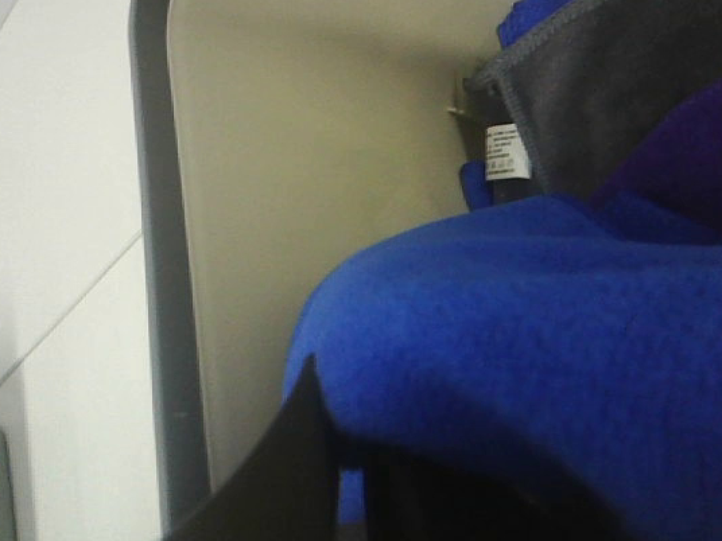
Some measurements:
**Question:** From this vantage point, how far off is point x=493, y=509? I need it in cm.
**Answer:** 7.3 centimeters.

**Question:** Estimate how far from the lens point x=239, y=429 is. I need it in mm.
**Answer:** 190 millimeters.

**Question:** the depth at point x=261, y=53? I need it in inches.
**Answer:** 9.7 inches.

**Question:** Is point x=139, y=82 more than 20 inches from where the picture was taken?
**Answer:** No.

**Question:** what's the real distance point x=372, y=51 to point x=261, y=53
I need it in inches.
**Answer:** 2.3 inches.

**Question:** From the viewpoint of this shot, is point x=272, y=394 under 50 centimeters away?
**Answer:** Yes.

